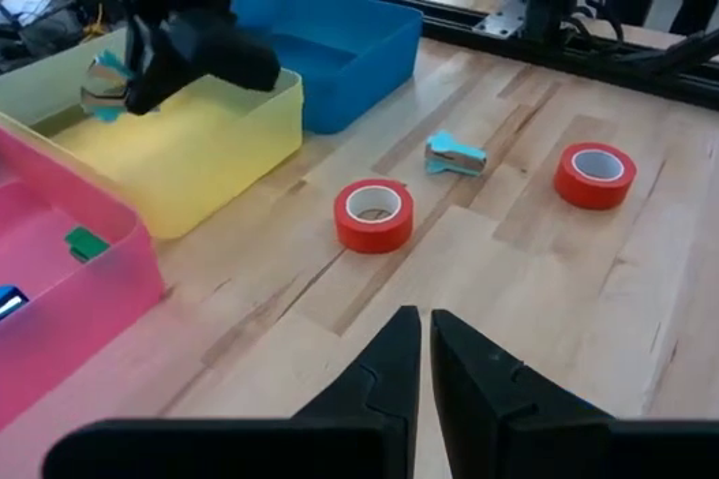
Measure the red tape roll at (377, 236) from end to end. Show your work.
Physical size ≈ 5.9 cm
Edges: (334, 216), (412, 216)
Apparent size = 412 - 334 = 78 px
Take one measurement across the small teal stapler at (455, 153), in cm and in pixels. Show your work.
Physical size ≈ 5.2 cm
Edges: (425, 151), (484, 155)
Apparent size = √((484 - 425)² + (155 - 151)²) = 59 px
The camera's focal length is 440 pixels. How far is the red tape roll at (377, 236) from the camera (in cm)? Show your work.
Distance = focal length · physical size / apparent size = 440 · 5.9 / 78 = 33.3 cm
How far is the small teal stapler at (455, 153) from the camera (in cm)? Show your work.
Distance = focal length · physical size / apparent size = 440 · 5.2 / 59 = 38.8 cm
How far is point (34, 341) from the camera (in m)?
0.244
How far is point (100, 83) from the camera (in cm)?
34.5
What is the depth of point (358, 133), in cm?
45.2
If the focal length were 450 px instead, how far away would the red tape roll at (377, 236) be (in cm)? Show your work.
Distance = focal length · physical size / apparent size = 450 · 5.9 / 78 = 34.0 cm
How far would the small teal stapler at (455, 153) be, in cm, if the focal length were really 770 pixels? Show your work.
Distance = focal length · physical size / apparent size = 770 · 5.2 / 59 = 67.9 cm
